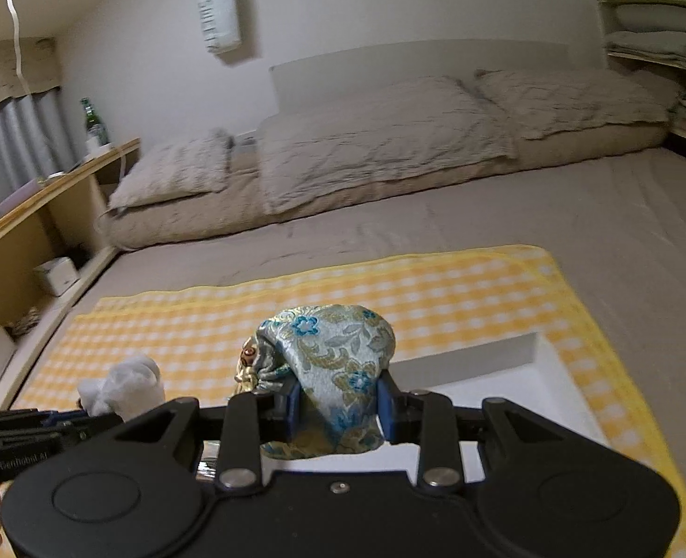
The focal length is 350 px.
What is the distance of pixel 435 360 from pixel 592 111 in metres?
1.024

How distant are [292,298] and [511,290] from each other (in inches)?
14.16

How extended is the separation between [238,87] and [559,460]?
1291 millimetres

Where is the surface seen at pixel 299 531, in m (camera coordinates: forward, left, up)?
(0.042, 0.007, -0.038)

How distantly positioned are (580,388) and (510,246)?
31.8 cm

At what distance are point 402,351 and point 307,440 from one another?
339mm

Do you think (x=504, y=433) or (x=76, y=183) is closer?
(x=504, y=433)

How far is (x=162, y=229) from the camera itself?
890mm

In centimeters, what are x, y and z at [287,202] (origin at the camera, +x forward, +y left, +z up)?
(86.7, 14.2, 19.5)

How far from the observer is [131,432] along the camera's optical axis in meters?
0.068

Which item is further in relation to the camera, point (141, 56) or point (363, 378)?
point (141, 56)

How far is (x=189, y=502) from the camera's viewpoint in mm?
45

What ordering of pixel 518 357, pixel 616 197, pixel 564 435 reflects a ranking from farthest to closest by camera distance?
pixel 616 197
pixel 518 357
pixel 564 435

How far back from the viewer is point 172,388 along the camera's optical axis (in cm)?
46.3

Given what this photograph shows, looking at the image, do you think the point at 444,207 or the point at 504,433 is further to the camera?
the point at 444,207

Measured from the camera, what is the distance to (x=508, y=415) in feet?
0.253

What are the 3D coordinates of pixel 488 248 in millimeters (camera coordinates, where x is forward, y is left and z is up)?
(589, -261, 57)

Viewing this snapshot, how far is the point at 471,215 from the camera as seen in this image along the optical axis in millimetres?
707

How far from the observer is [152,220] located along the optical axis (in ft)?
2.923

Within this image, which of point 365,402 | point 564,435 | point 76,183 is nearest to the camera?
point 564,435

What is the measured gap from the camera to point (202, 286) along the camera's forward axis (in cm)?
68.0

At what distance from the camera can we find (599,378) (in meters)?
0.318

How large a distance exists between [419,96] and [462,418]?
1.063 m
